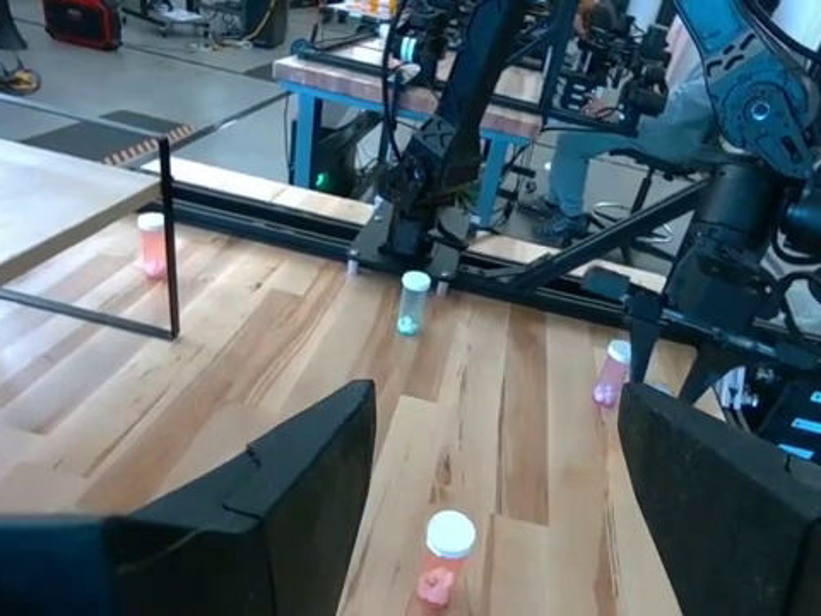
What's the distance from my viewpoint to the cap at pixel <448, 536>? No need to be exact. approx. 30 cm
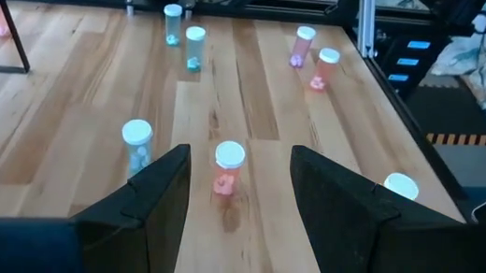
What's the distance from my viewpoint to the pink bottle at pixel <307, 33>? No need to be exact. approx. 45 cm
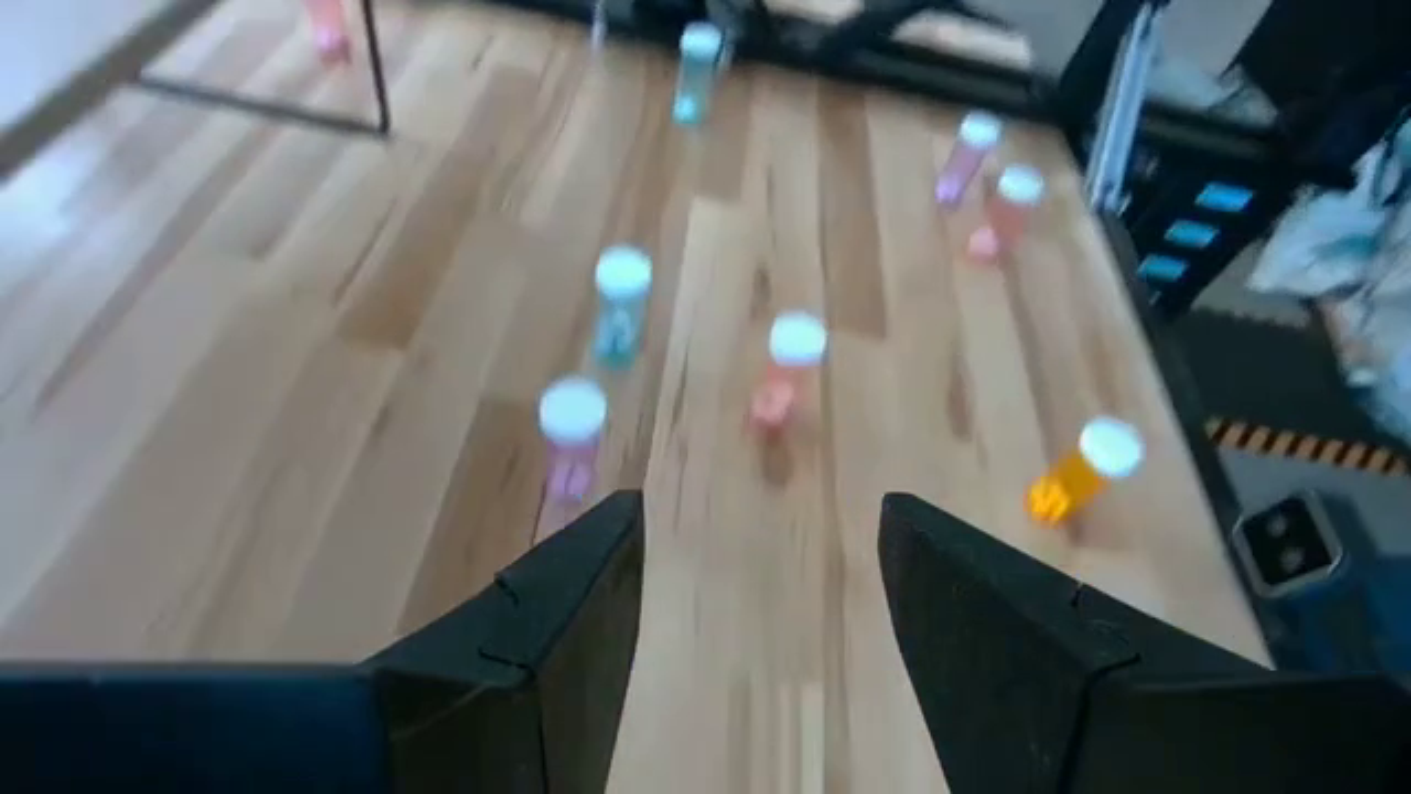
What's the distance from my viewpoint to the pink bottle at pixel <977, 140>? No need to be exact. approx. 49 cm
